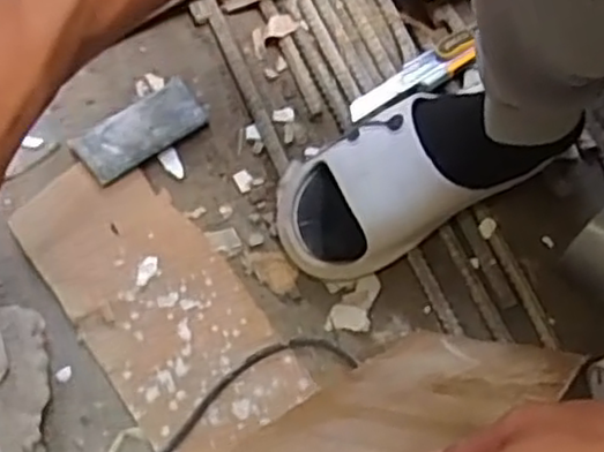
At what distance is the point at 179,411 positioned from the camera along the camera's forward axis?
629 millimetres

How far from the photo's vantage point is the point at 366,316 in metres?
0.65

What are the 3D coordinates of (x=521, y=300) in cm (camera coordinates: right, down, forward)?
(17.9, 6.1, 64.8)

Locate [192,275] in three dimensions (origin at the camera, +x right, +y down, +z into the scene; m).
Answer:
(-0.091, 0.041, 0.668)

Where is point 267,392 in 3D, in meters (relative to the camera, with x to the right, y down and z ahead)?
(-0.027, 0.132, 0.632)

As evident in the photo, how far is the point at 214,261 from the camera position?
2.210ft

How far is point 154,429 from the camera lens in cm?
62.5

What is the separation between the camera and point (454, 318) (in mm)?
647

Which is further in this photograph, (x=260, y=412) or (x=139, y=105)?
(x=139, y=105)

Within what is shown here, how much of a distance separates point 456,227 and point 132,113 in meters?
0.30

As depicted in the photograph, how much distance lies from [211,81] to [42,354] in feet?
0.95

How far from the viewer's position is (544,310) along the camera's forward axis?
644mm

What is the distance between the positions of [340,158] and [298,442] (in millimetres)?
316

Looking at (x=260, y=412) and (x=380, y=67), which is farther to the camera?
(x=380, y=67)

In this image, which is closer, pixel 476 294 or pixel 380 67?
pixel 476 294

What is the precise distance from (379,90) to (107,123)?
243mm

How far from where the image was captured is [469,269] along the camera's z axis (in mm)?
661

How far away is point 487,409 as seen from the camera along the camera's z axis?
44.1 cm

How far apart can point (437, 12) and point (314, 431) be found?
0.48 metres

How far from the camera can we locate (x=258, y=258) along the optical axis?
2.208ft

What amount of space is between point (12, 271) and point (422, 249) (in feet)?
1.12
